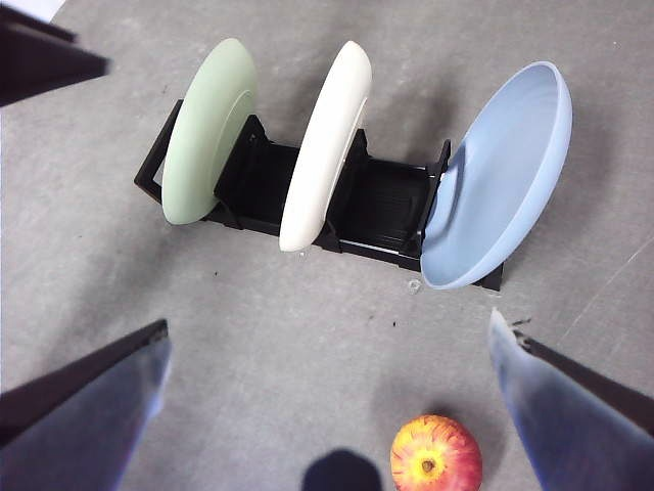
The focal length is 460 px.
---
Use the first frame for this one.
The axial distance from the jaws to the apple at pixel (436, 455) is 151 millimeters.
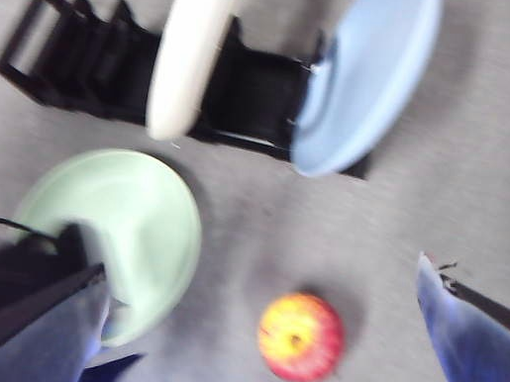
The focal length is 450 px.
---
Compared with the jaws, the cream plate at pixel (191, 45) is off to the left.
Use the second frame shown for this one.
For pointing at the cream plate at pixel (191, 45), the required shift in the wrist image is up.
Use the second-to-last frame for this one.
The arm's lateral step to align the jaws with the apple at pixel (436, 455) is 77 millimeters to the right.
